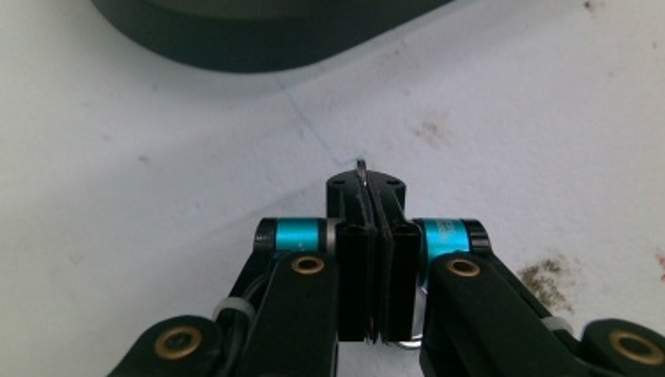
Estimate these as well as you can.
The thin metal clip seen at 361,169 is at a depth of 13 centimetres.
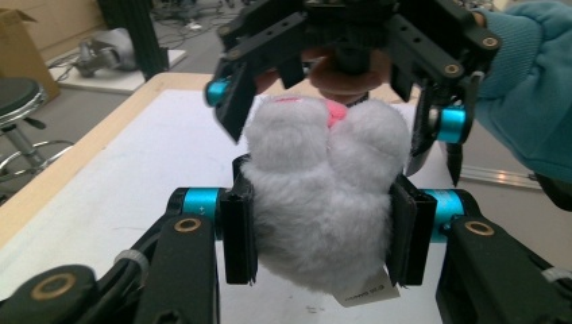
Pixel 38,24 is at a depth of 229 centimetres.
